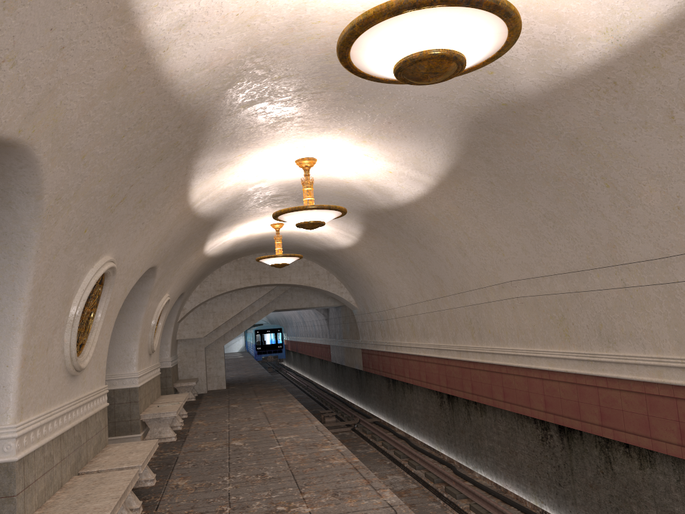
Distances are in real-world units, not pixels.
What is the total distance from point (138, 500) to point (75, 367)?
159 centimetres

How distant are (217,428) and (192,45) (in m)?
8.71

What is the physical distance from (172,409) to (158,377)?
108 inches

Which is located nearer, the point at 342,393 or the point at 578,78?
the point at 578,78

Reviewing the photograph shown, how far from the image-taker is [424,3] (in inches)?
110

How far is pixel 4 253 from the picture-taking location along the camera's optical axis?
4.09 m

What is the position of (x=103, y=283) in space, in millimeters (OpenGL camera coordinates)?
(-2564, -283, -6360)

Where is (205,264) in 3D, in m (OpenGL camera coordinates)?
(-3.29, -0.17, -14.26)

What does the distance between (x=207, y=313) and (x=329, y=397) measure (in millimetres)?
5970

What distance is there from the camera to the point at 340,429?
16.2m

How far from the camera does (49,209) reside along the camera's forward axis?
398 cm

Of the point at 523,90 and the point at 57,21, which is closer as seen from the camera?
the point at 57,21

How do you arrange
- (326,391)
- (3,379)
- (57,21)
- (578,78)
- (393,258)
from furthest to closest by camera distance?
(326,391)
(393,258)
(578,78)
(3,379)
(57,21)

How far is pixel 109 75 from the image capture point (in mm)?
3479

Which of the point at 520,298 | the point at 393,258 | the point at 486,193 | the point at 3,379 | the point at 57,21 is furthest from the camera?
the point at 393,258

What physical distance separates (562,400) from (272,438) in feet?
15.4

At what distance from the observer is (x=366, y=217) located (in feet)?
35.6

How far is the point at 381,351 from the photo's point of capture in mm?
16013

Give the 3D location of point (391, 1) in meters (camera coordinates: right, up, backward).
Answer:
(0.24, 1.22, -2.84)

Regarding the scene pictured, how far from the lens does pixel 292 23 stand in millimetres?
4257

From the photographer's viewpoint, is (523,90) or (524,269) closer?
(523,90)

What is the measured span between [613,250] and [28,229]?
17.0ft

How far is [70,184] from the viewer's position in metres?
4.10
